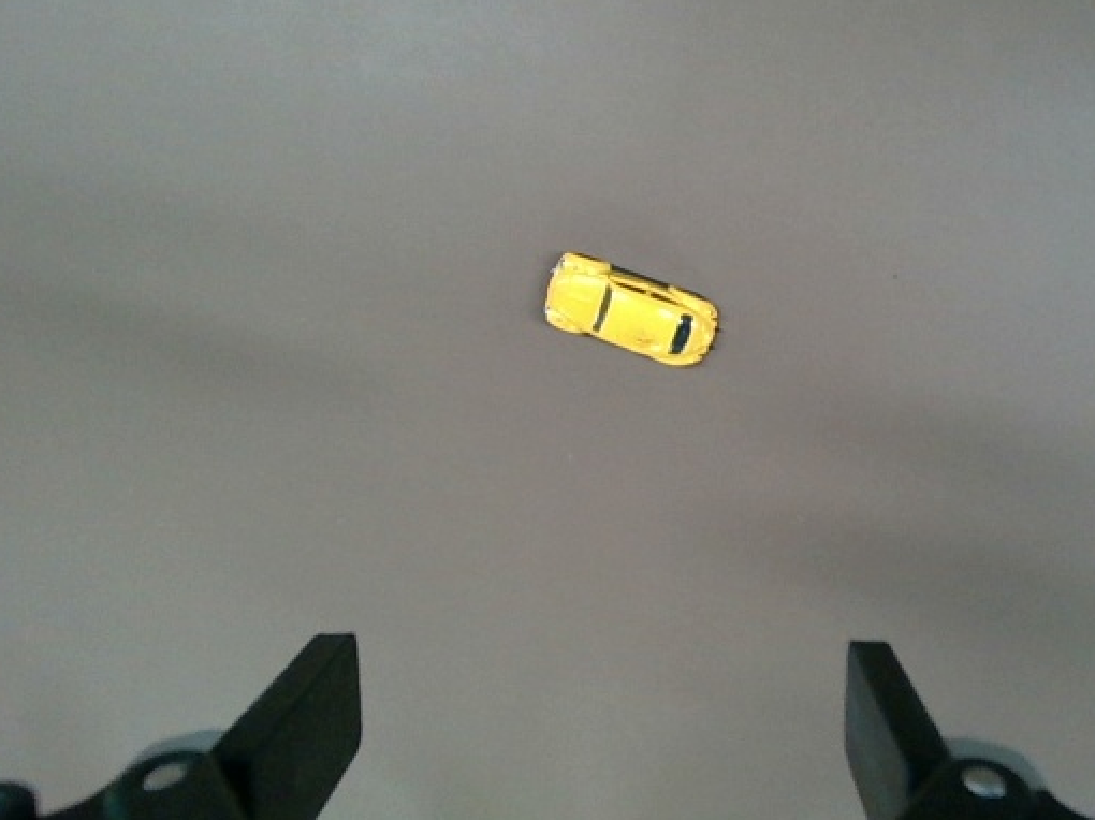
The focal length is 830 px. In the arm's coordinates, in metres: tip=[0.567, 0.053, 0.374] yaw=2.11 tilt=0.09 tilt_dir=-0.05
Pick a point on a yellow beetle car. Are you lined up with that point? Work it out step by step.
Yellow beetle car: at (662, 320)
Spot straight below the gripper: (668, 346)
Error right in the picture ~ -0.004 m
Error up in the picture ~ 0.015 m
Picture right, in the arm's axes = (cos(yaw), sin(yaw)) = (cos(2.11), sin(2.11)) = (-0.513, 0.858)
Picture up, in the arm's axes = (-sin(yaw), cos(yaw)) = (-0.858, -0.513)
Move = error right * picture right + error up * picture up = -0.004 * (-0.513, 0.858) + 0.015 * (-0.858, -0.513) = (-0.011, -0.011) m
Target = tip + move = (0.567, 0.053) + (-0.011, -0.011) = (0.556, 0.042) m
Length of the move = sqrt((-0.011)**2 + (-0.011)**2) = 0.016 m
Lined up (within 0.02 m)? 0.016 < 0.02, so yes
